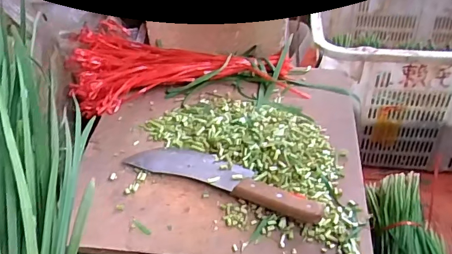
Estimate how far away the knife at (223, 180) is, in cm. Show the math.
Edge pixels: (136, 153), (323, 215)
Physical size across the view ≈ 27.8 cm
Size in the image = √((323 - 136)² + (215 - 153)²) = 197 px
Focal length ≈ 440 px
Distance from the camera = focal length × physical size / size in the image = 440 × 27.8 / 197 = 62.1 cm
